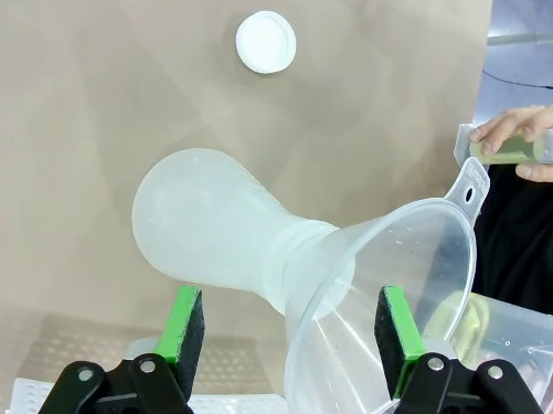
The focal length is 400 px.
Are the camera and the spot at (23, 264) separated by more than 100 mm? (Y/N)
Y
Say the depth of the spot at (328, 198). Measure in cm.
around 39.0 cm
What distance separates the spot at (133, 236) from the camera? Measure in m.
around 0.297 m
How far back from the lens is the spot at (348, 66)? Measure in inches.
around 15.0 in
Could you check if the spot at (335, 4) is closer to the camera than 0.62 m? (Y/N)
Y
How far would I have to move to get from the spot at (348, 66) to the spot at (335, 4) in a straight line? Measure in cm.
around 6.5 cm
